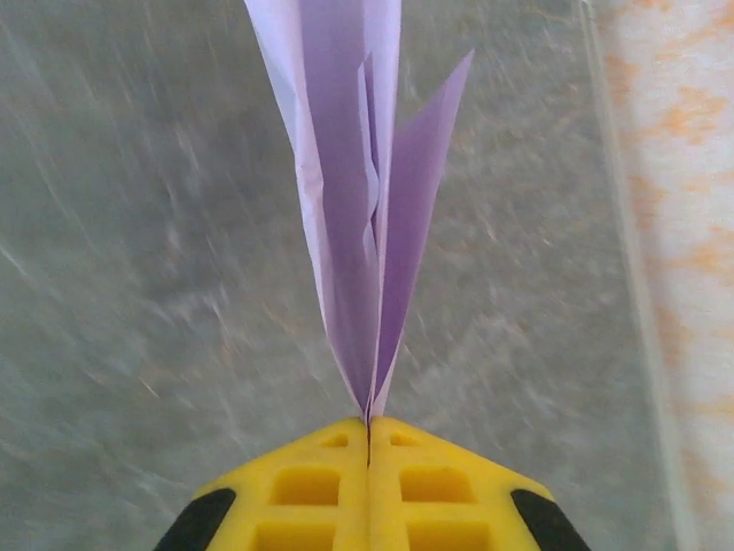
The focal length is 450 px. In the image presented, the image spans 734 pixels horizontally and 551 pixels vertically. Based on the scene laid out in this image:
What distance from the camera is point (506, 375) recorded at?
0.28 metres

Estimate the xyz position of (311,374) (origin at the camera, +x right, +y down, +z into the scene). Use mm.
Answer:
(-28, 48, 209)

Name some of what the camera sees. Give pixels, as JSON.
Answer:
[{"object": "paper plane", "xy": [357, 207]}]

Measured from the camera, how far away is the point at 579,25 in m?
0.41

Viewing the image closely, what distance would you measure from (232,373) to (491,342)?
0.523 ft

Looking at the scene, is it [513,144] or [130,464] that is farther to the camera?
[513,144]

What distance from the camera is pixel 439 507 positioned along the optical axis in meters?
0.06

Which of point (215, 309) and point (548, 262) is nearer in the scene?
point (215, 309)

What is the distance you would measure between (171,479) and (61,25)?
0.18 meters

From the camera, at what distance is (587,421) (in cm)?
31.7

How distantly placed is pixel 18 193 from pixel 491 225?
0.25 meters

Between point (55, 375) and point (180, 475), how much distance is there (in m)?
0.06

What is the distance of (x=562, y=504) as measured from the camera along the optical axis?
28.8 centimetres

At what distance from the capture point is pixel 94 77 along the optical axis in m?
0.18

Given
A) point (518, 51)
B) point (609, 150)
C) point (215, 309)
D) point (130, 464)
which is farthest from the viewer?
point (609, 150)

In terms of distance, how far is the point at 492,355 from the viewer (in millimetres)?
276

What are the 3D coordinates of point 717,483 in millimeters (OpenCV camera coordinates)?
(322, 197, 415)

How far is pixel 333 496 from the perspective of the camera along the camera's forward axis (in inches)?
2.87
